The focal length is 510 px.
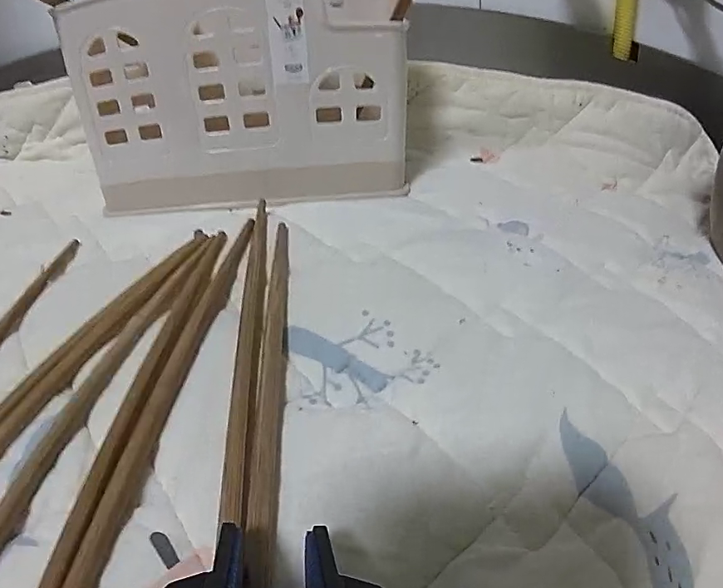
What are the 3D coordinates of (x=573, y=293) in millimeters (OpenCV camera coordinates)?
(103, -5, 233)

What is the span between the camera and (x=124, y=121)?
26.4cm

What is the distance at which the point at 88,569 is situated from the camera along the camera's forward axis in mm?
109

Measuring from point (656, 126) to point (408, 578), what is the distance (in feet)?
1.38

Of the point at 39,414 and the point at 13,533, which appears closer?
the point at 13,533

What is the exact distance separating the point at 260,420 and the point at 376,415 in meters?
0.04

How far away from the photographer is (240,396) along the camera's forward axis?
0.17 metres

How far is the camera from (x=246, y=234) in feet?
0.84

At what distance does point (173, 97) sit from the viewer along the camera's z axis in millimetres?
258

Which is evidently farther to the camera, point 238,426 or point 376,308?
point 376,308

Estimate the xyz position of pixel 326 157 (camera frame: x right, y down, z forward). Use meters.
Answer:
(-0.018, -0.080, 0.290)

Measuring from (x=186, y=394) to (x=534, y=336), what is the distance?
0.14 m

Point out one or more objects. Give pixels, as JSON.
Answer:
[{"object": "steel worktop", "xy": [648, 62]}]

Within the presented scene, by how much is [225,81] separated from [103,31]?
0.246 feet

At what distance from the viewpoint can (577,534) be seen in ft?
0.43

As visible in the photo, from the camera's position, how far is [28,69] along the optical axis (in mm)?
350

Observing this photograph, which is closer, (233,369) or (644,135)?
(233,369)

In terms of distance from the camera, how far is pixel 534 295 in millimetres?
229
